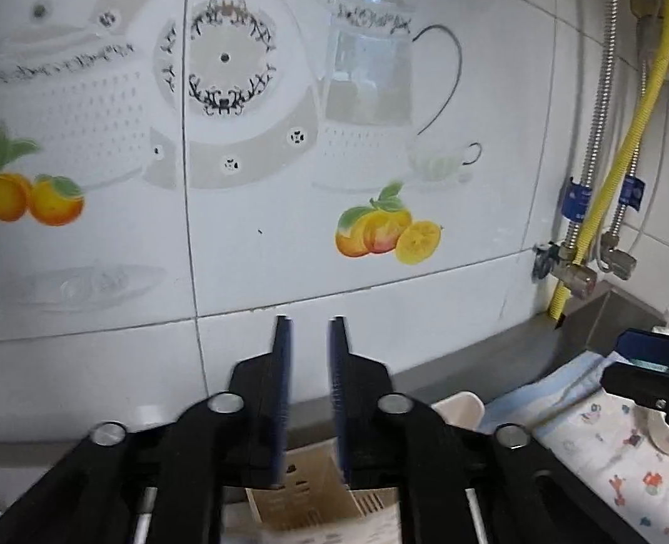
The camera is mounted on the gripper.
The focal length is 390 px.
Q: What's the camera depth reading for point x=401, y=162? (Unit: inches)
A: 10.3 in
Q: What's the camera depth reading for point x=620, y=153? (Unit: inches)
A: 13.4 in
Q: What's the camera depth reading for the holder seen at x=299, y=503? (Unit: inches)
A: 11.1 in
Q: What's the camera depth reading for point x=94, y=145? (Unit: inches)
A: 6.6 in
Q: What's the camera depth reading for point x=115, y=197? (Unit: inches)
A: 7.3 in
Q: What's the camera depth reading for point x=469, y=202? (Unit: inches)
A: 12.3 in
